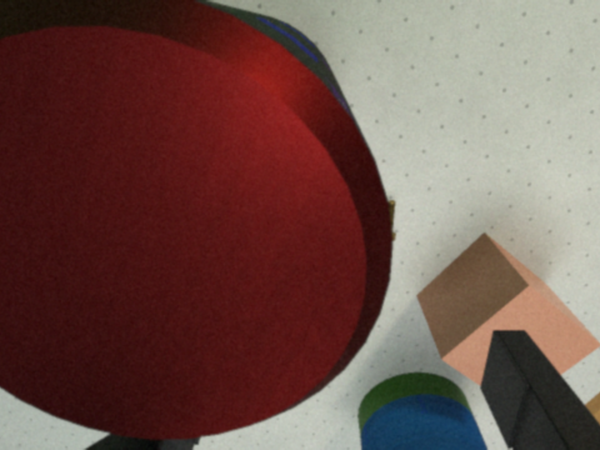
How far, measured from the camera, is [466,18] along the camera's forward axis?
0.15m

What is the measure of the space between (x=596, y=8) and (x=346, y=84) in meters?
0.09

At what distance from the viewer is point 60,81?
0.04 metres

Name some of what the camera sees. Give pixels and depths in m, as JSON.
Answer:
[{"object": "bolt", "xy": [393, 216], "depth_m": 0.178}, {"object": "can", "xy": [145, 211], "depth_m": 0.050}, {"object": "block", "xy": [498, 303], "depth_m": 0.153}]

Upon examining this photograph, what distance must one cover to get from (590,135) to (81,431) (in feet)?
0.96

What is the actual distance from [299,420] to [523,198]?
16.4cm

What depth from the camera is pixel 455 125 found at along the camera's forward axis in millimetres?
165

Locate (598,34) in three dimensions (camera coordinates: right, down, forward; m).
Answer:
(0.108, -0.069, 0.150)

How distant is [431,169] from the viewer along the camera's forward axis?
0.17 m

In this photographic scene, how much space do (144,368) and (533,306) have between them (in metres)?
0.14

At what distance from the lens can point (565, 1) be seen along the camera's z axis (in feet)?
0.48

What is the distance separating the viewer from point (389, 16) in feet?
0.49

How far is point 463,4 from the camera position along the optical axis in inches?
5.80

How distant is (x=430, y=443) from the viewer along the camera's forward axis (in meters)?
0.18

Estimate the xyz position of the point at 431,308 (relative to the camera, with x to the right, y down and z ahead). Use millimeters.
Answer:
(58, 36, 184)
